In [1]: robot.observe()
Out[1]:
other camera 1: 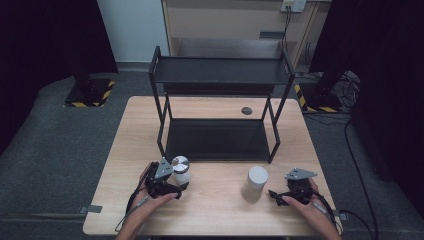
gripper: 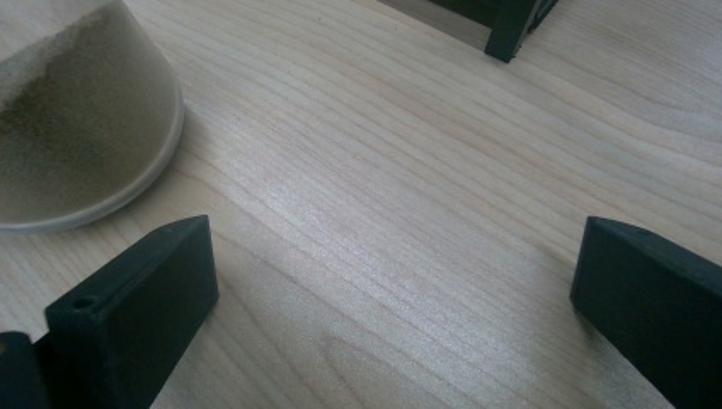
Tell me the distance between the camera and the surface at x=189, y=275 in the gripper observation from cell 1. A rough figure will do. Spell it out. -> nine centimetres
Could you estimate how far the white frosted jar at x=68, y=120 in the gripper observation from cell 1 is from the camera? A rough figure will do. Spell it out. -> twelve centimetres
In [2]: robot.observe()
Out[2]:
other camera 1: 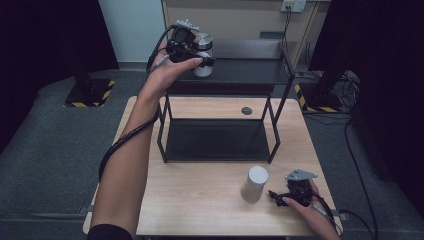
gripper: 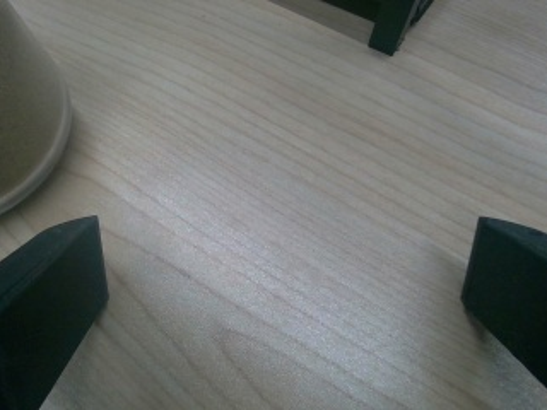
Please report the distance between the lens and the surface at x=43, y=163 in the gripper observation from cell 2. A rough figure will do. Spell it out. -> fifteen centimetres
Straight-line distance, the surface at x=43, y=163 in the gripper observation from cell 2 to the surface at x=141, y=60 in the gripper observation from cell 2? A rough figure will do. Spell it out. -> eight centimetres
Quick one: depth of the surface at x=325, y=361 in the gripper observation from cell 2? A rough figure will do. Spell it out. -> thirteen centimetres
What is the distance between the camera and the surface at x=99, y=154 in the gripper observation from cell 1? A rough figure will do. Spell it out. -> thirteen centimetres
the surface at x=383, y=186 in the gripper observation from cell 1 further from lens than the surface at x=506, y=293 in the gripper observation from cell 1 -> yes
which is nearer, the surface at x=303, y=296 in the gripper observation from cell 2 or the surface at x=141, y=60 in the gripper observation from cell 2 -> the surface at x=303, y=296 in the gripper observation from cell 2
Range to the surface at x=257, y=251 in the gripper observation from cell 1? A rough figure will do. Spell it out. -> fifteen centimetres
